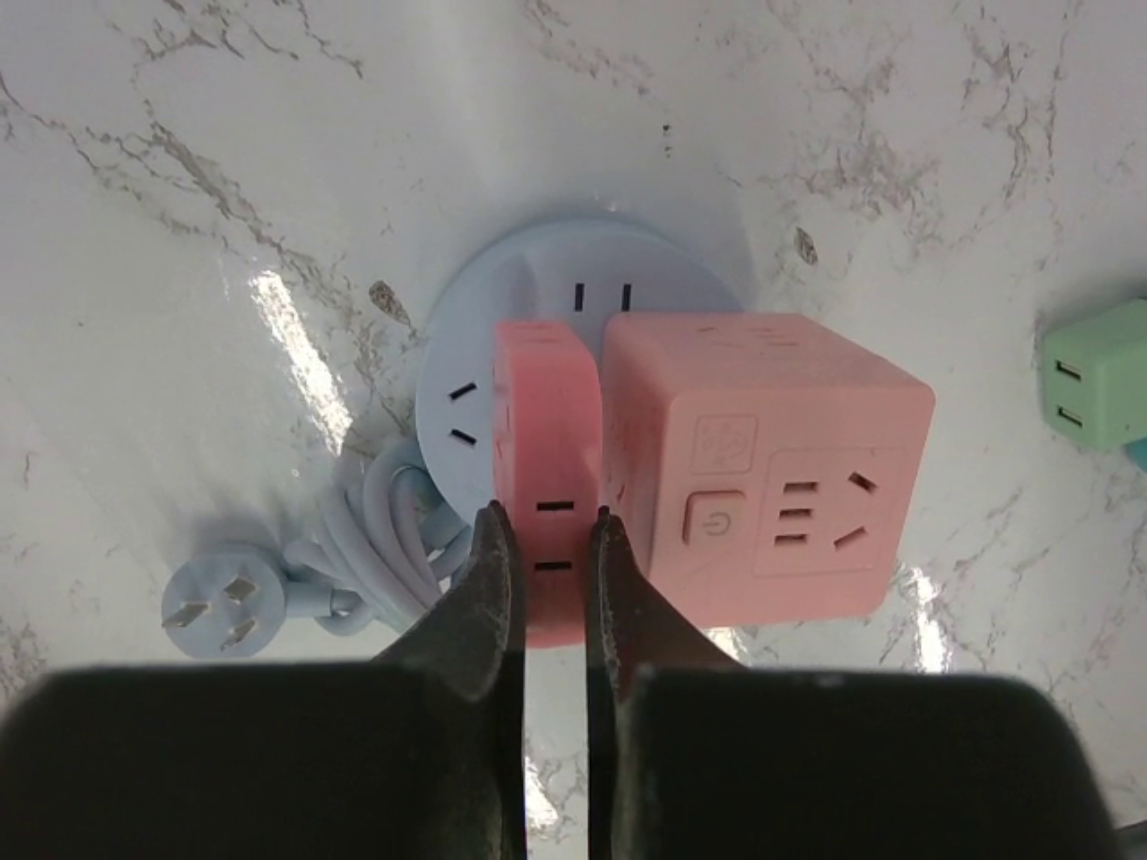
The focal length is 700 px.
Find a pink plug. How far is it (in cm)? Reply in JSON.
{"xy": [547, 395], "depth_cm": 12.6}
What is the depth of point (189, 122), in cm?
18.2
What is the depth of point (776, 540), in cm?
15.4
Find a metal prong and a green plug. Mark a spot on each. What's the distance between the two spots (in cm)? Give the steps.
Metal prong: at (189, 610), depth ≈ 21.3 cm
Green plug: at (1094, 366), depth ≈ 22.1 cm
Difference in the image plane ≈ 29.3 cm
Depth difference = 22.1 − 21.3 = 0.8 cm
Distance = √(difference in the image plane² + depth difference²) = √(29.3² + 0.8²) = 29.3 cm
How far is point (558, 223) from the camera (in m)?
0.203
